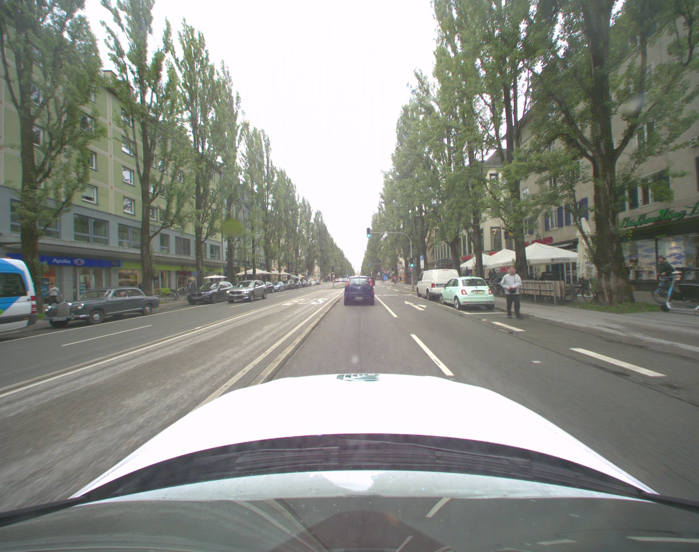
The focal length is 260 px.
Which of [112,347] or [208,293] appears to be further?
[208,293]

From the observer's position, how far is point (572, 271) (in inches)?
784

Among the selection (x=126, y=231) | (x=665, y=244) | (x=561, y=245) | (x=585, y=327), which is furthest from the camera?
(x=126, y=231)

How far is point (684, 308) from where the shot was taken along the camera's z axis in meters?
8.12

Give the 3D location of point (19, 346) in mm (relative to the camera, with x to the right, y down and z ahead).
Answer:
(-9089, 1932, 7098)

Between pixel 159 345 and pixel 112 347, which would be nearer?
pixel 159 345

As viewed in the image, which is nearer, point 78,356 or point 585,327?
point 78,356

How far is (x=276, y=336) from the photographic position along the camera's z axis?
21.1ft

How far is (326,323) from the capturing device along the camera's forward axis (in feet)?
28.4

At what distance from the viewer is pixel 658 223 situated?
13210 mm

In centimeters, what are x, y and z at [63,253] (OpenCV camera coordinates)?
(-2175, -155, 1956)

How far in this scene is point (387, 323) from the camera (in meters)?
8.47

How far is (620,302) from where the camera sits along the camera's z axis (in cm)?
989

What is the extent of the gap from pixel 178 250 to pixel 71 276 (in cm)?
1266

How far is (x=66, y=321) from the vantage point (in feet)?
35.4

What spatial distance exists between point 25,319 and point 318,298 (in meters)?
12.9

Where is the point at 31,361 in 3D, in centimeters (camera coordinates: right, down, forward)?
(-668, 178, 542)

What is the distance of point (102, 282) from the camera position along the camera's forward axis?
22613 mm

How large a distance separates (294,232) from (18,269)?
5518 cm

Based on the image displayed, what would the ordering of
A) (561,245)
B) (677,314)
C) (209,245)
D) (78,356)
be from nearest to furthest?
(78,356) → (677,314) → (561,245) → (209,245)

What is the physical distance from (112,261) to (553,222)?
38.5 m

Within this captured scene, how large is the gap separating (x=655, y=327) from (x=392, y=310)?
7.80 meters

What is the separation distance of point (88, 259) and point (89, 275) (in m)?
1.38
